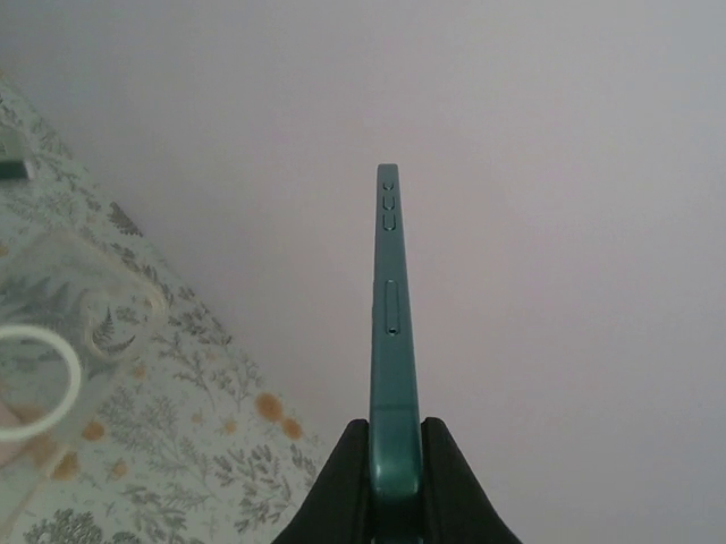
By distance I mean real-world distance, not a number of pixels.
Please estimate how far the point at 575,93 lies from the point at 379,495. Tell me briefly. Roughly 446 mm in a straight line.
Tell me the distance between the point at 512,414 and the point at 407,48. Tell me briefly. Just about 403 mm.
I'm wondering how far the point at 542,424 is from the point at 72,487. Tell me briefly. Close to 456 mm.
